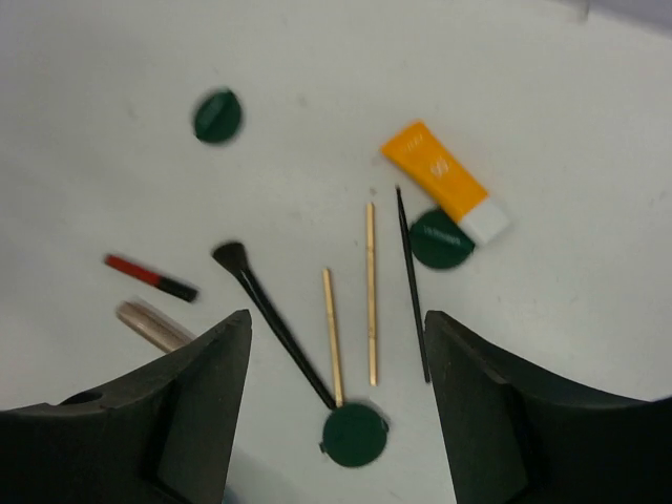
In the photo, the dark green compact is found to the right of the gripper.
The side of the gripper that the thin black pencil is on is the right.
Along the gripper's pointing direction, the thin black pencil lies ahead of the fingertips by 127 mm.
